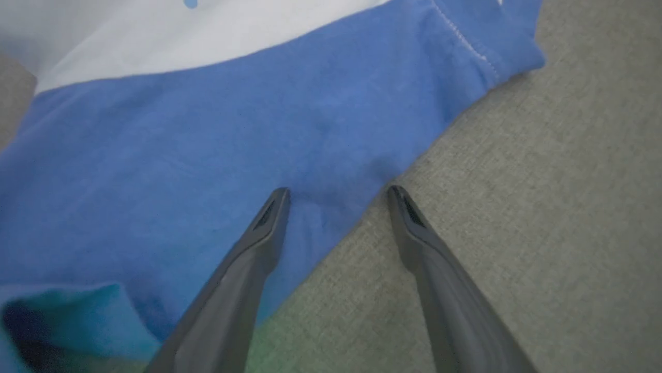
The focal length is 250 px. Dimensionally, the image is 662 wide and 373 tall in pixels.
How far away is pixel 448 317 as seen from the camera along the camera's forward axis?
58 millimetres

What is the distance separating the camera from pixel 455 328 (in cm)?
5.6
